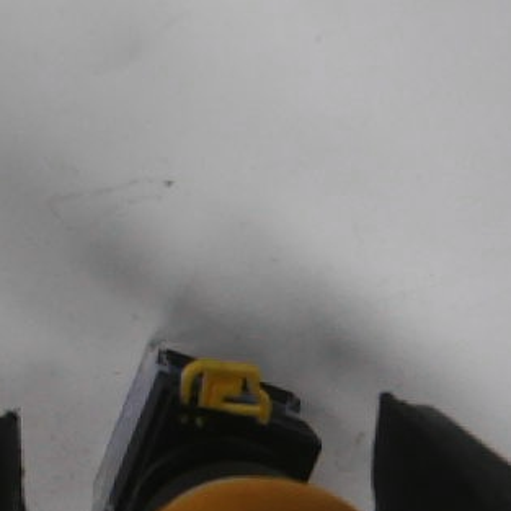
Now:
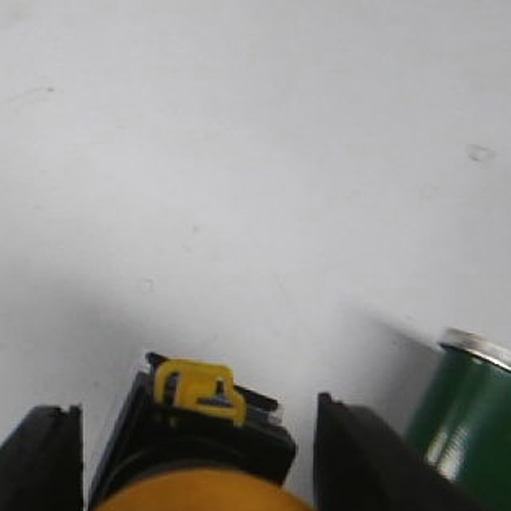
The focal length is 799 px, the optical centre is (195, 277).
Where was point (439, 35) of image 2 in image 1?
out of view
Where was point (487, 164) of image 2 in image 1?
out of view
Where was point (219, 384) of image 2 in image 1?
moved
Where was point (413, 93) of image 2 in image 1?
out of view
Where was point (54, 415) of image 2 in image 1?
on the gripper
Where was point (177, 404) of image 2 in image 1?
moved
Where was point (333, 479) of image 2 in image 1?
on the gripper
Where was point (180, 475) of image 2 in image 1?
on the gripper
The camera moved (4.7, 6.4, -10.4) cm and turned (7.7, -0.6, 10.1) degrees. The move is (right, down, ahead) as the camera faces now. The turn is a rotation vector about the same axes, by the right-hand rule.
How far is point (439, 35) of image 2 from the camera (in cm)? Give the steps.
In image 1: out of view, so can't triangulate
Estimated depth ≈ 28.2 cm
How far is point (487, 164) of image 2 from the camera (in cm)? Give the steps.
In image 1: out of view, so can't triangulate
Estimated depth ≈ 28.4 cm
